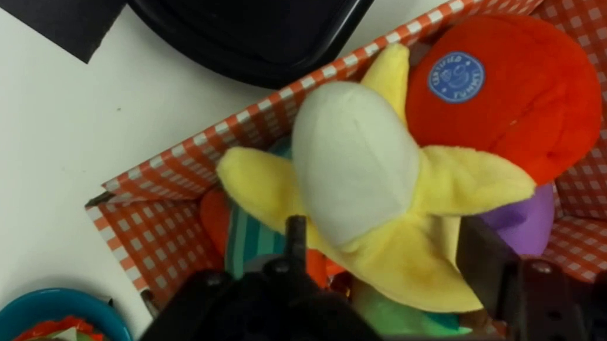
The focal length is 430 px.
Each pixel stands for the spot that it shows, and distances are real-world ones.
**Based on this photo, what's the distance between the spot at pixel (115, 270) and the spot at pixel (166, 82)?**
about 130 mm

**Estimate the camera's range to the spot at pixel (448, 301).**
about 154 mm

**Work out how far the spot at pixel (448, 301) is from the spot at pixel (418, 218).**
about 32 mm

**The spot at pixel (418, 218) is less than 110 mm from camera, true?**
no

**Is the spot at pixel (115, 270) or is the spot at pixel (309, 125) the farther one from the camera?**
the spot at pixel (115, 270)

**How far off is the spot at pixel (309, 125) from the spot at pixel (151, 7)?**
about 161 mm

